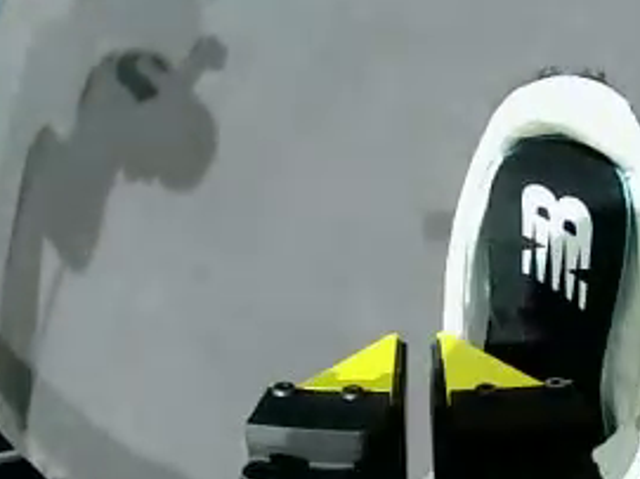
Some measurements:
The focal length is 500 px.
Tell me whether pixel (546,182) is closer to the camera than pixel (253,81).
=> yes
Pixel (100,366) or pixel (298,128): which one is nearer the camera?
=> pixel (298,128)
what depth is pixel (317,421) at
=> roughly 3.2 inches
Pixel (598,31): more than 3.7 inches from the lens or not?
=> yes
What's the depth to pixel (199,329)?
=> roughly 14.8 inches
